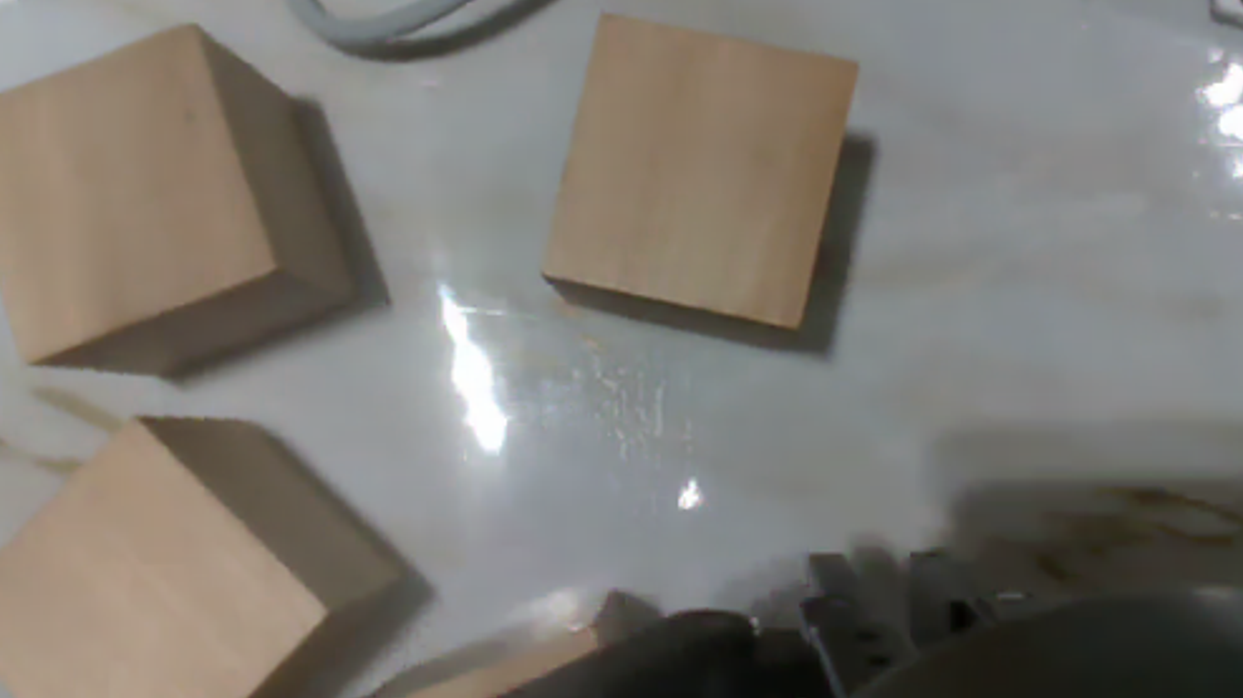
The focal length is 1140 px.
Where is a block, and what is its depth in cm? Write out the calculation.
Location: (694, 200)
Edge pixels: (672, 301), (728, 37)
Size in the image = sqrt((728 - 672)**2 + (301 - 37)**2) = 270 px
Actual size ~ 5.9 cm
Depth = focal length * actual size / size in the image = 1140 * 5.9 / 270 = 24.9 cm
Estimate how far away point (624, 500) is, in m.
0.301
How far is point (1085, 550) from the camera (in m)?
0.297
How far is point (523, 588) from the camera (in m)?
0.300
